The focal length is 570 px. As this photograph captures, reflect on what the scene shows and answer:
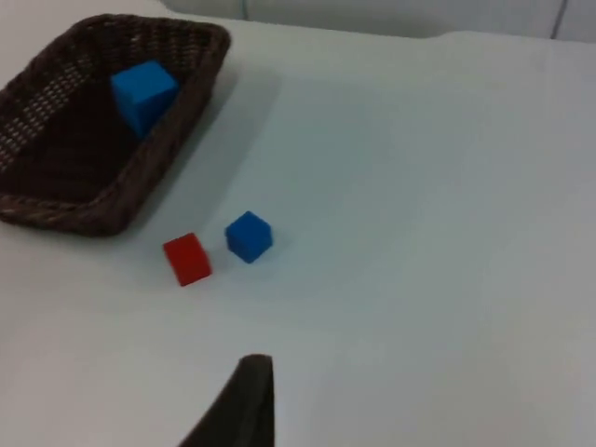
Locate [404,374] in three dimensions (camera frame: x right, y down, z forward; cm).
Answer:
(7.9, 9.9, 41.8)

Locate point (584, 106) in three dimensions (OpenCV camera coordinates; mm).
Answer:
(305, -142, 609)

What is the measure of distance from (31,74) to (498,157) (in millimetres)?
478

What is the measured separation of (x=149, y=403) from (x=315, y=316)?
140 mm

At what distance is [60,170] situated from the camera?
1.857 feet

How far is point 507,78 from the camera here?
0.648 meters

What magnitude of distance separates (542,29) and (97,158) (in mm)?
542

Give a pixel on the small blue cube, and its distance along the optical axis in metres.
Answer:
(247, 237), 0.476 metres

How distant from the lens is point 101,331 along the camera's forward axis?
0.456 meters

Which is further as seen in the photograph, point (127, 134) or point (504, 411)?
point (127, 134)

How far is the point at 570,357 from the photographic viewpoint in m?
0.421

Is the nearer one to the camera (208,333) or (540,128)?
(208,333)

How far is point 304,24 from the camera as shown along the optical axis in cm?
77.9

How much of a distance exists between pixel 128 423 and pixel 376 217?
270mm

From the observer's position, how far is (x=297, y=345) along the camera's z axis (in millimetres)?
438

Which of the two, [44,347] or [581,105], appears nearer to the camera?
[44,347]

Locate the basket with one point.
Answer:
(55, 200)

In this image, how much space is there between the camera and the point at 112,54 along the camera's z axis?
662 millimetres

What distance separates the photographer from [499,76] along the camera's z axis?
2.135ft
